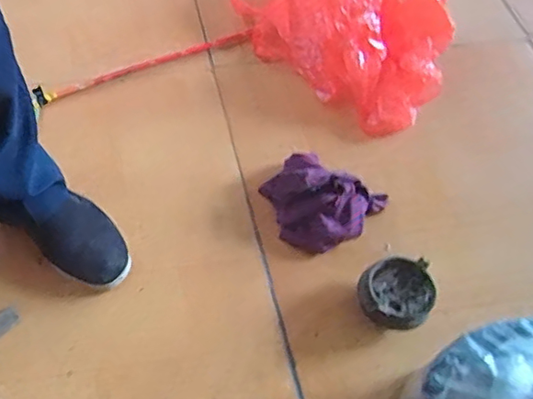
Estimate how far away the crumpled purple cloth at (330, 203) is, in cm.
77.3
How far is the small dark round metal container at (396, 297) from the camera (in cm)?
70.4
